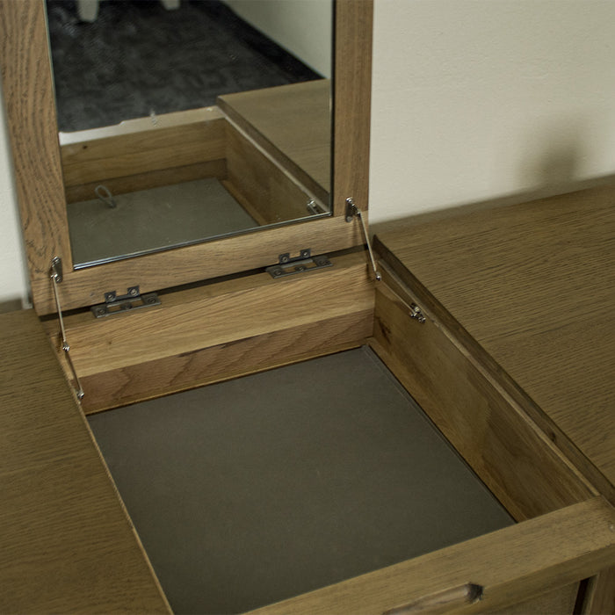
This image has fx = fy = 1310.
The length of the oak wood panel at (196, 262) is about 0.3 metres.
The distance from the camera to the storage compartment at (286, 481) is 1.2 metres.
